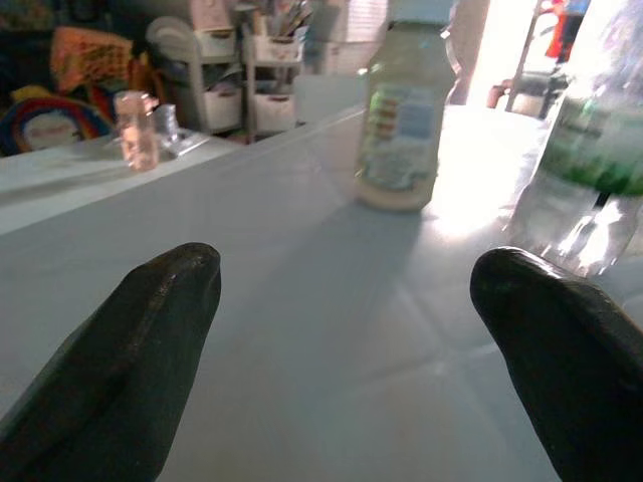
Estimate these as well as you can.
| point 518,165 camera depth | 431 mm |
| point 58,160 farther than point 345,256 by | 759 mm |
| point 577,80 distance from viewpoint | 213 mm |
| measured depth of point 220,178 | 327 mm |
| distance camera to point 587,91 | 207 mm |
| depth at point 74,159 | 1005 mm |
